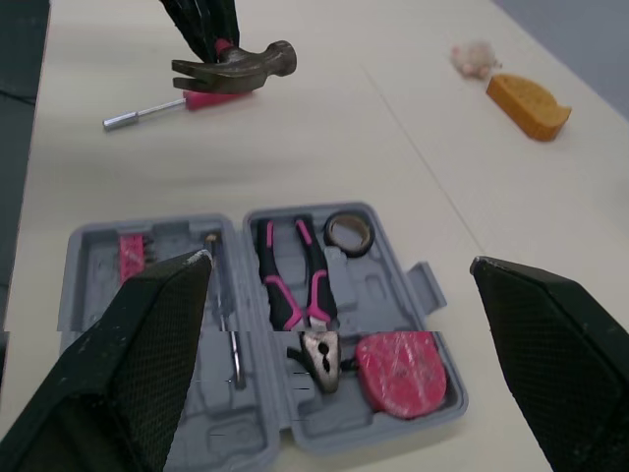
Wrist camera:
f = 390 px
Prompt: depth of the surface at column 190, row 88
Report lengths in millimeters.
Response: 225 millimeters

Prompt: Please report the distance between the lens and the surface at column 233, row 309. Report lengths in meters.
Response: 0.267 meters

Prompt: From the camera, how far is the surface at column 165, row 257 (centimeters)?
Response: 28.7 centimeters

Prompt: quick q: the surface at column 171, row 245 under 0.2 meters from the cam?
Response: nope

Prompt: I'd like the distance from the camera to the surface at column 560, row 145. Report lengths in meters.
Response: 0.496 meters

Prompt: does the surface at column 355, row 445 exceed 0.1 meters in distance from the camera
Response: yep

